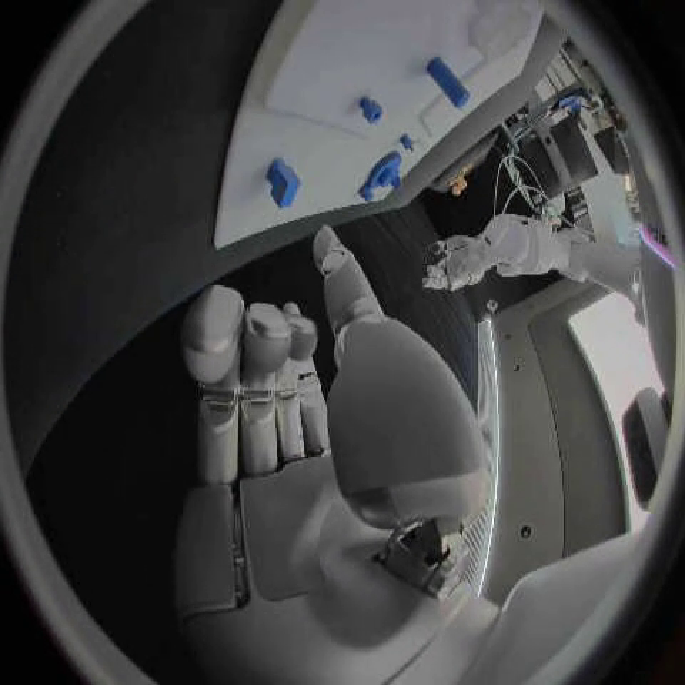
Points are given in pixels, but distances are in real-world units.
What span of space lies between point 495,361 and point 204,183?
3015 mm

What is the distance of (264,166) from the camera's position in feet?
0.376

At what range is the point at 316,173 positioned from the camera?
0.166 m

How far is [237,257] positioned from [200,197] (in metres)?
0.106

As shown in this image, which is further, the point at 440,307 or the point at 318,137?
the point at 440,307

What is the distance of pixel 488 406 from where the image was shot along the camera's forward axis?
171.3 centimetres

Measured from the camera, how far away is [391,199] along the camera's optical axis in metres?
0.476

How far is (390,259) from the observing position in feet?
4.191

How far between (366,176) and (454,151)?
461mm

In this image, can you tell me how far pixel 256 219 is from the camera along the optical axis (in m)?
0.163

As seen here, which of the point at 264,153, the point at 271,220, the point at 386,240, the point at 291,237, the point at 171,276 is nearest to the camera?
the point at 264,153

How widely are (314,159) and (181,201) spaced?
11.5 cm

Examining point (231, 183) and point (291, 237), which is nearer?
point (231, 183)

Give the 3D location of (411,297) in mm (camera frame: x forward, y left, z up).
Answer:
(1305, -536, 254)

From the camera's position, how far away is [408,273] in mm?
1382

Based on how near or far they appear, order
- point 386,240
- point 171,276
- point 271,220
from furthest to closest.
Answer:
point 386,240 → point 271,220 → point 171,276

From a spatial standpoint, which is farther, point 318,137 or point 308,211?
point 308,211

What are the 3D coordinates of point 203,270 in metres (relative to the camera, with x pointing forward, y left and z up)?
(0.168, 0.139, 0.060)

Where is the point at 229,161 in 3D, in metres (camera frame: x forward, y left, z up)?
(0.090, 0.068, 0.091)

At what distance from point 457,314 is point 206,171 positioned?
225.8 centimetres

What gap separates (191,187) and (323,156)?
0.382 feet

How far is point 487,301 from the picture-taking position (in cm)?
242.7

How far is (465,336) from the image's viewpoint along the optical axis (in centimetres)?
188.8
